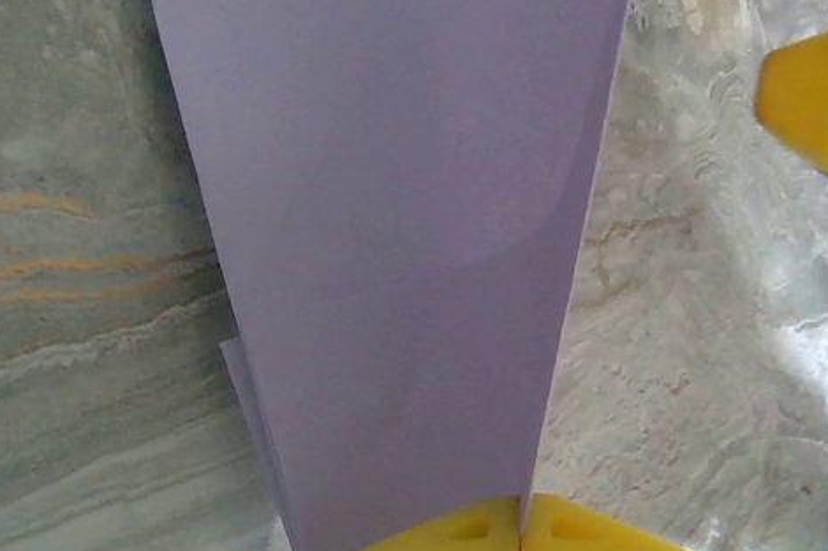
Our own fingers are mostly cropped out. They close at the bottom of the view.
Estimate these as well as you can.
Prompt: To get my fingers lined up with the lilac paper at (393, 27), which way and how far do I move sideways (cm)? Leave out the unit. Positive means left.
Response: 2.2

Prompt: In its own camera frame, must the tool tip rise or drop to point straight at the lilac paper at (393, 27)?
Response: up

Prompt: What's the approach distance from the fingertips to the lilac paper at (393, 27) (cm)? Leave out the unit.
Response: 6.3

